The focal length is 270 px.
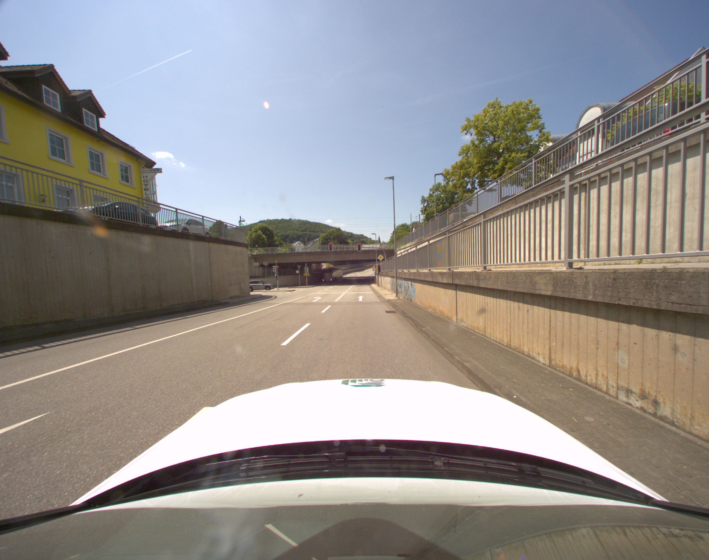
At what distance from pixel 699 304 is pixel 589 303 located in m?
1.13

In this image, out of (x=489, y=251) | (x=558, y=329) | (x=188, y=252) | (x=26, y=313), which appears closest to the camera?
(x=558, y=329)

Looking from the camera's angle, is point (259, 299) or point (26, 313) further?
point (259, 299)

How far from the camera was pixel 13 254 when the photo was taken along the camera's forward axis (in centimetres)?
759

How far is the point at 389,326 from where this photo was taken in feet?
27.8

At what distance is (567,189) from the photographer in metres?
3.46

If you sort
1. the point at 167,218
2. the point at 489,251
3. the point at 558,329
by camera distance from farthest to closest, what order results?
1. the point at 167,218
2. the point at 489,251
3. the point at 558,329

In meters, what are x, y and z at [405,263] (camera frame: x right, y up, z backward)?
(2.87, 0.93, -16.44)

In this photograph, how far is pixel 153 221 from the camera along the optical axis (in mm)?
12869

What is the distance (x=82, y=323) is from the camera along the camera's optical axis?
366 inches

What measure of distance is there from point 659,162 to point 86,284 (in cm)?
1449

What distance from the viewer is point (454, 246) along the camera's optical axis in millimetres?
7850

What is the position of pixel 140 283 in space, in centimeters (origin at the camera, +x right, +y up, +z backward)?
(-982, -23, -1188)

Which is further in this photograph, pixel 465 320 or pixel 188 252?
pixel 188 252

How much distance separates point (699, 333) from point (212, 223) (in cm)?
2087

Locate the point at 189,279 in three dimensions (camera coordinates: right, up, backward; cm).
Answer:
(-978, -7, -1525)

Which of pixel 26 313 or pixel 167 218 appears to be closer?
pixel 26 313

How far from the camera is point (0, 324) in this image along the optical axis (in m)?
7.24

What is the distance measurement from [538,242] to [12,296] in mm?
13107

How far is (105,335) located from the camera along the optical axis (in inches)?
305

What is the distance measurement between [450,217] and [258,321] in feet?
47.8

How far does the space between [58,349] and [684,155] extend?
1060 centimetres

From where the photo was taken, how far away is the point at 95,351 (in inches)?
231
